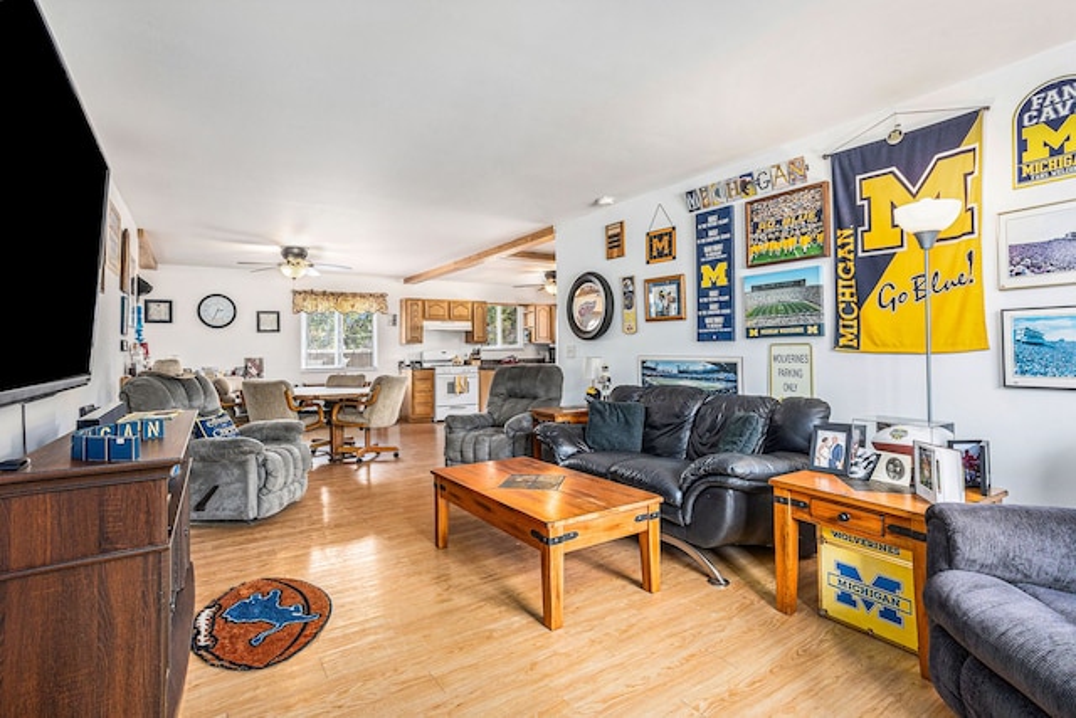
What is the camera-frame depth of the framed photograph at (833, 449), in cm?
248.6
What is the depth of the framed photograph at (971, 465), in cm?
214.5
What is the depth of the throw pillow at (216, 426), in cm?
376.4
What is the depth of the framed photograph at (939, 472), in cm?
198.6
